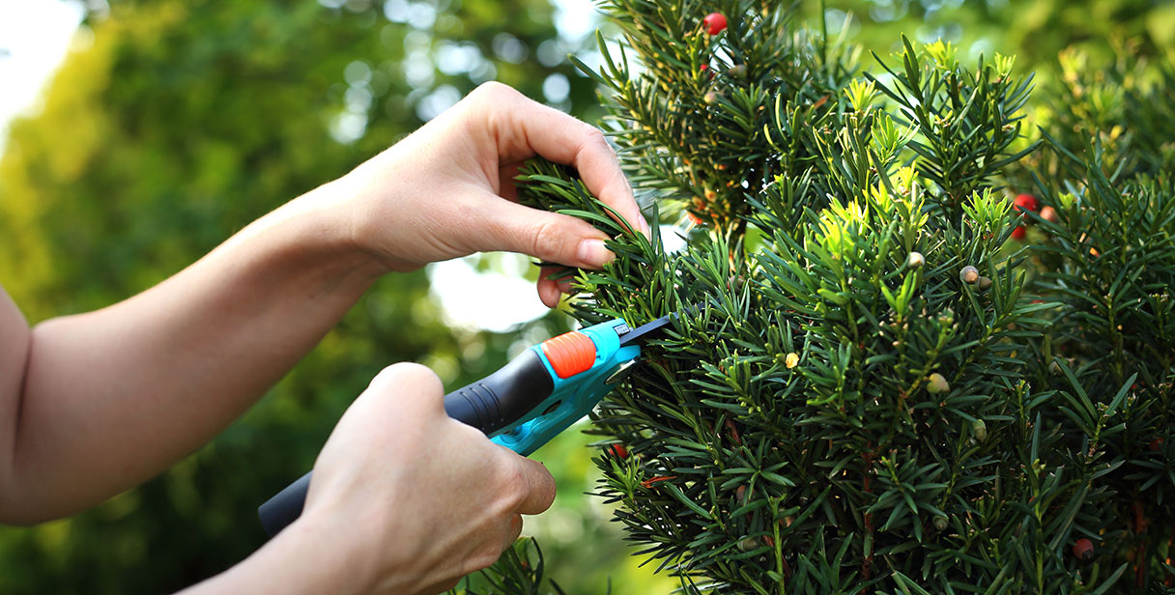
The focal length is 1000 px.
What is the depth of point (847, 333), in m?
0.349
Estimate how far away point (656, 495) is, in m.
0.406
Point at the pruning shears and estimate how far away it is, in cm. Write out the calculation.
Position in the image: (526, 396)
Endpoints: (261, 523), (673, 315)
Span in pixels = sqrt((673 - 261)**2 + (523 - 315)**2) = 462 px
Actual span ~ 19.4 cm
Depth = focal length * actual span / span in pixels = 1000 * 19.4 / 462 = 42.0 cm
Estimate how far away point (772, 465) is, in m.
0.384
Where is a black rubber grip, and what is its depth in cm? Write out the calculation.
Position in the image: (460, 406)
Endpoints: (262, 519), (547, 373)
Span in pixels = sqrt((547 - 262)**2 + (519 - 373)**2) = 320 px
Actual span ~ 13.4 cm
Depth = focal length * actual span / span in pixels = 1000 * 13.4 / 320 = 41.9 cm
